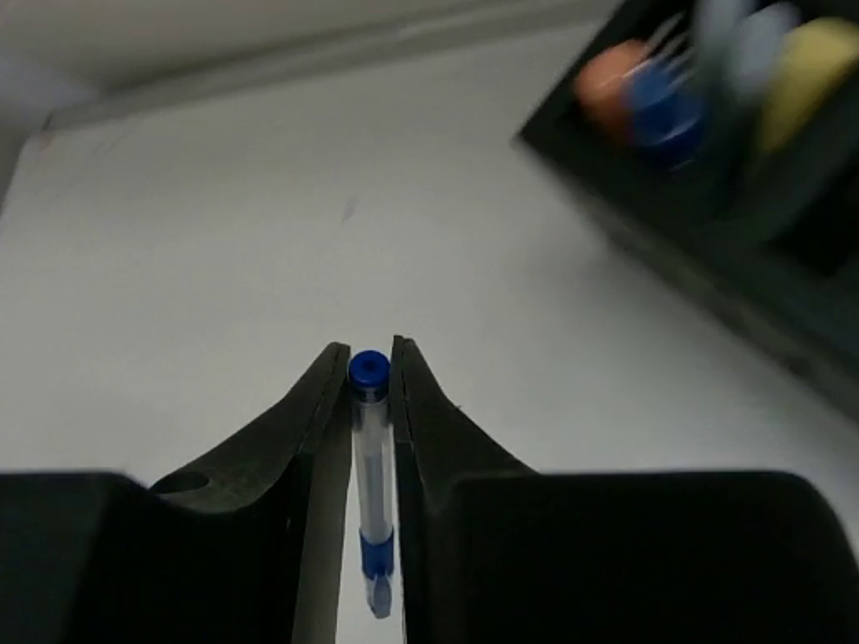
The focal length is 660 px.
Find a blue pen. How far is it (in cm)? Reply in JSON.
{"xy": [369, 367], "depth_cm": 13.0}
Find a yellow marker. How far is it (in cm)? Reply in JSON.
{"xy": [824, 49], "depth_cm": 20.7}
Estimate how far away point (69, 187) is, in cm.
70.9
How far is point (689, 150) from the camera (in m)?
0.230
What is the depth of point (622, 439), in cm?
33.0
